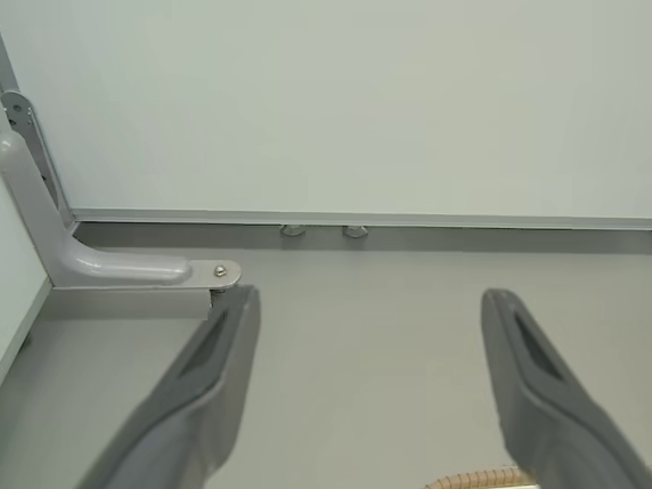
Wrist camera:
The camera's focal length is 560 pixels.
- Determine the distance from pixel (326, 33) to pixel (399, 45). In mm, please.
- Close to 79 millimeters.
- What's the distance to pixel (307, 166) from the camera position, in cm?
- Estimated at 69.6 centimeters.
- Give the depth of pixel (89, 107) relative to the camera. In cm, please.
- That's 64.8 centimeters.
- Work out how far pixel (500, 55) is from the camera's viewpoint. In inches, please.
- That's 24.0 inches.
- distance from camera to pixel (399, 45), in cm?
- 60.4 centimeters.
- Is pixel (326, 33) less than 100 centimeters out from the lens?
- Yes
